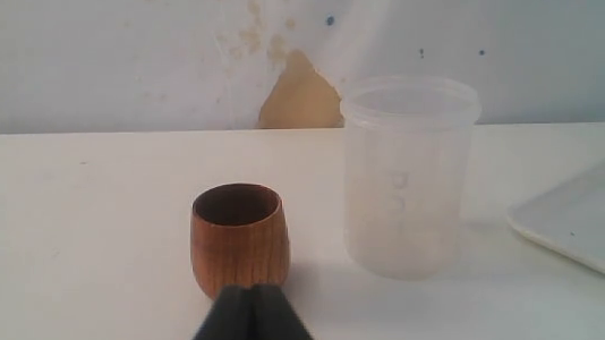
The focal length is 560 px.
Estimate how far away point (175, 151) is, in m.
0.692
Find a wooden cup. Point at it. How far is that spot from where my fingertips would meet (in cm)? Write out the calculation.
Where the fingertips would meet: pixel (248, 316), depth ≈ 12.0 cm
Wooden cup: pixel (238, 237), depth ≈ 36.7 cm
Ahead = object depth - fingertip depth = 36.7 - 12.0 = 24.7 cm
Right of the fingertips ≈ -0.3 cm
Down from the fingertips ≈ 1.4 cm
Straight-line distance = √(ahead² + right² + down²) = √(24.7² + (-0.3)² + 1.4²) = 24.7 cm
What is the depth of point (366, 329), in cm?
39.3
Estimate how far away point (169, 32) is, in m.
0.731
